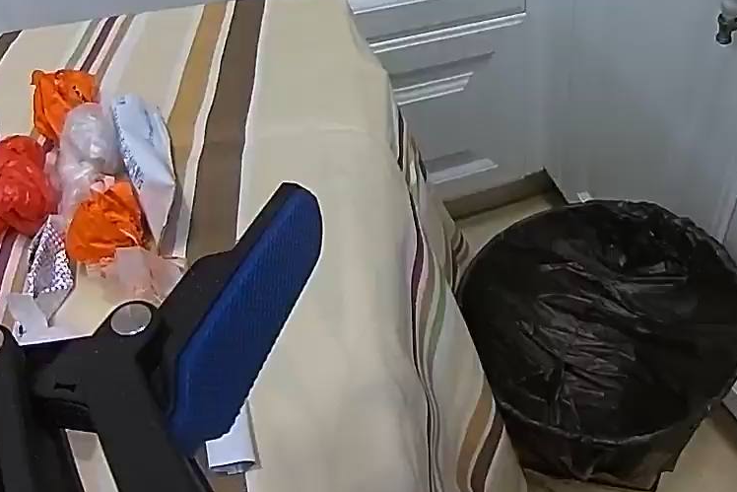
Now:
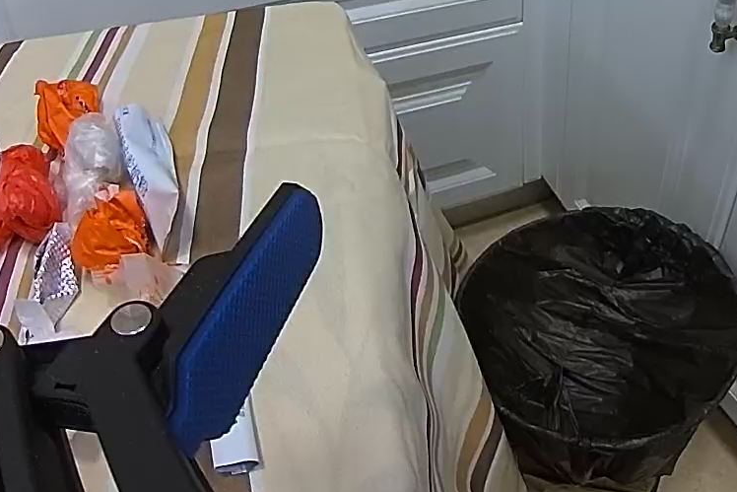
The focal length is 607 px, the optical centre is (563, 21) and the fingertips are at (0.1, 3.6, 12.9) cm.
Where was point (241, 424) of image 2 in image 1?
[239, 423]
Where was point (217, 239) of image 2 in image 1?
[215, 233]
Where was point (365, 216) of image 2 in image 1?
[364, 207]
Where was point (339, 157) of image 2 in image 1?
[338, 147]
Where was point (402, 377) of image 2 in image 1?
[402, 373]
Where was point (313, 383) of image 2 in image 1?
[309, 377]
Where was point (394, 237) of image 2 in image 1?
[394, 229]
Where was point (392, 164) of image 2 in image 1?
[393, 155]
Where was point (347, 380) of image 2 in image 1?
[344, 375]
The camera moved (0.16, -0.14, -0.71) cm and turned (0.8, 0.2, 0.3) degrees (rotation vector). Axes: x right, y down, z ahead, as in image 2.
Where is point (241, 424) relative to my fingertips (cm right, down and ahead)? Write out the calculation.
Match in image 1: (239, 423)
Lens distortion: too large to triangulate
Estimated depth ≈ 17.7 cm
Right of the camera ≈ -12.9 cm
Down from the camera ≈ 16.1 cm
Offset = (right, down, depth) − fingertips = (-12.9, 16.1, 17.7) − (0.1, 3.6, 12.9) = (-13.0, 12.5, 4.8) cm
Would closing now pinch that exact spot? no
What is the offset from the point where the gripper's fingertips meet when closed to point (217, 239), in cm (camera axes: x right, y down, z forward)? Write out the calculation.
Match in image 1: (215, 233)
Lens distortion: too large to triangulate
Estimated depth ≈ 27.5 cm
Right of the camera ≈ -18.8 cm
Down from the camera ≈ 11.8 cm
Offset = (right, down, depth) − fingertips = (-18.8, 11.8, 27.5) − (0.1, 3.6, 12.9) = (-18.9, 8.2, 14.6) cm
Would closing now pinch that exact spot? no
